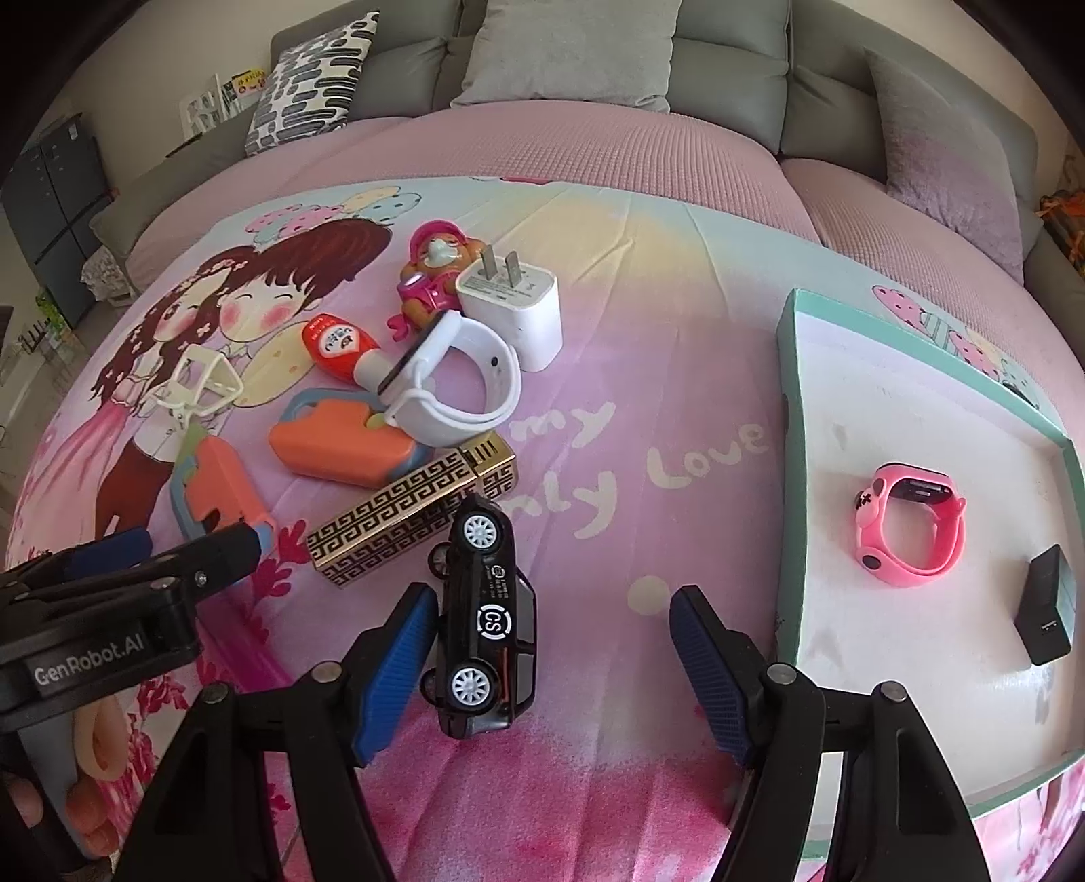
**Question:** Suppose a fan blew on the pink watch from the side that faces the centre of the picture. Which way would it get pushed, right or left?
**Answer:** Right.

**Question:** Trading the positions of the black toy car and the pink watch, which of them, the black toy car or the pink watch, moves to the left?
**Answer:** The pink watch.

**Question:** Would the black toy car lead if the gold patterned lighter and the black toy car got reeled in toward the camera together?
**Answer:** Yes.

**Question:** Suppose both were swapped for identical balls at the same spots. Which ball would appear tinier, the gold patterned lighter or the black toy car?
**Answer:** The gold patterned lighter.

